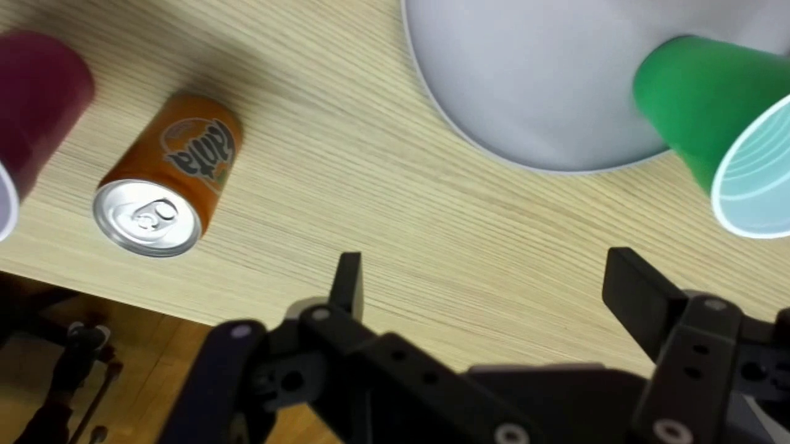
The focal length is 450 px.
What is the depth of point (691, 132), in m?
0.239
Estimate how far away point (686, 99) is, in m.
0.251
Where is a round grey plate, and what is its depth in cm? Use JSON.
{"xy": [542, 99], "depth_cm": 31.4}
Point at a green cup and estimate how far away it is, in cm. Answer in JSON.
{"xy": [697, 108], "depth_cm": 23.9}
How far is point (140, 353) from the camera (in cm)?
160.7
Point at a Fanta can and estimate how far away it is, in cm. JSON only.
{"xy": [198, 147], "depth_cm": 26.0}
